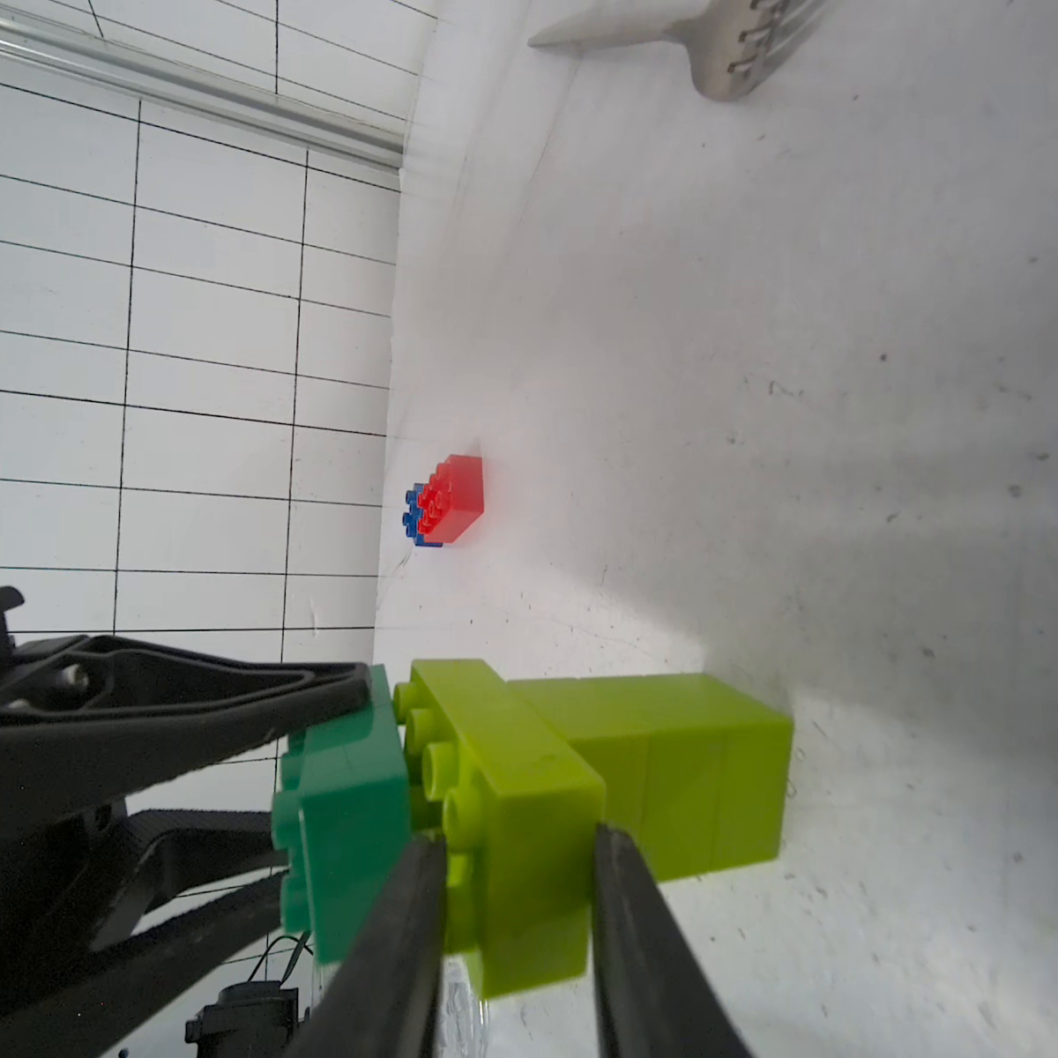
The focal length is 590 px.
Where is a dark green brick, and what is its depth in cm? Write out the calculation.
Pixel: (342, 807)
Edge pixels: (273, 819), (410, 812)
Apparent span = √((410 - 273)² + (819 - 812)²) = 137 px
Real span ≈ 2.6 cm
Distance from the camera = focal length × real span / apparent span = 590 × 2.6 / 137 = 11.2 cm
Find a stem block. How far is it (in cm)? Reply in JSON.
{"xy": [690, 770], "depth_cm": 12.4}
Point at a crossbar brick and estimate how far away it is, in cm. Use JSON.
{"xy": [521, 823], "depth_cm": 9.0}
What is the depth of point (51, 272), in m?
0.588
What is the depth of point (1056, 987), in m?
0.087
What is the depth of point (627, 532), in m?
0.200
